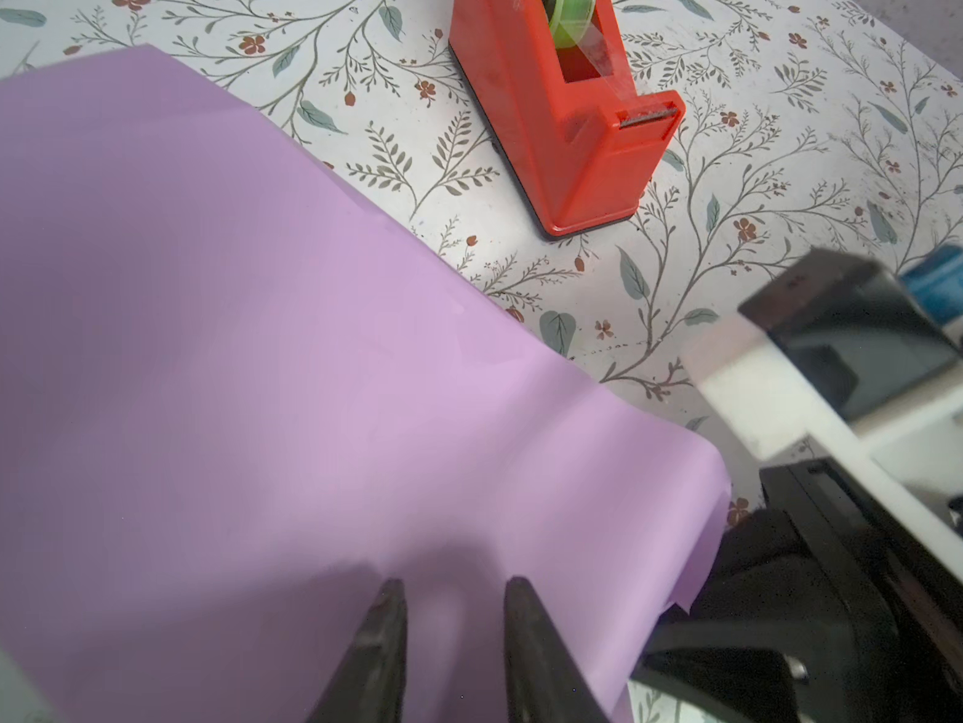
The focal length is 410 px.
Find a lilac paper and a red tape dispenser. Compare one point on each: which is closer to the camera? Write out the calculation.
Lilac paper: at (227, 411), depth ≈ 10.4 cm
Red tape dispenser: at (584, 134), depth ≈ 18.9 cm
Compare the depths: 10.4 < 18.9
Closer to the camera: lilac paper
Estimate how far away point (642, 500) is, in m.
0.104
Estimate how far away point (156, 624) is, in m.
0.087
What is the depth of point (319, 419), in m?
0.106
